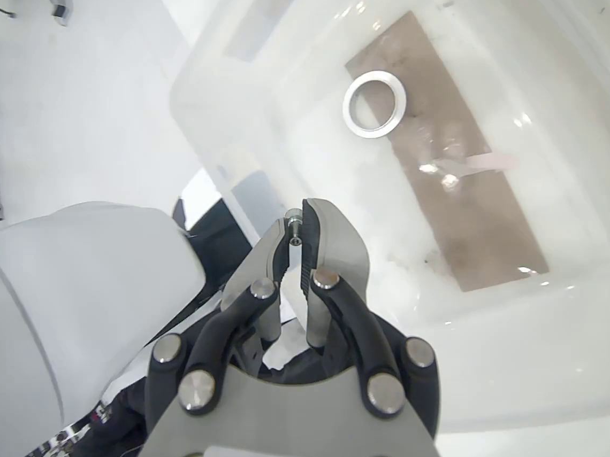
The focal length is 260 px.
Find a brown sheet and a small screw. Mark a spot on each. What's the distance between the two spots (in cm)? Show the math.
Brown sheet: pixel (473, 205), depth ~ 19.5 cm
Small screw: pixel (292, 219), depth ~ 12.6 cm
Difference across the image ~ 13.7 cm
Depth difference = 19.5 - 12.6 = 6.9 cm
Total distance = sqrt(difference across the image**2 + depth difference**2) = sqrt(13.7**2 + 6.9**2) = 15.3 cm
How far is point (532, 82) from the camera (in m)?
0.162
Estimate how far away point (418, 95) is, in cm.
19.6
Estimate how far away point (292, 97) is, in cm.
24.4
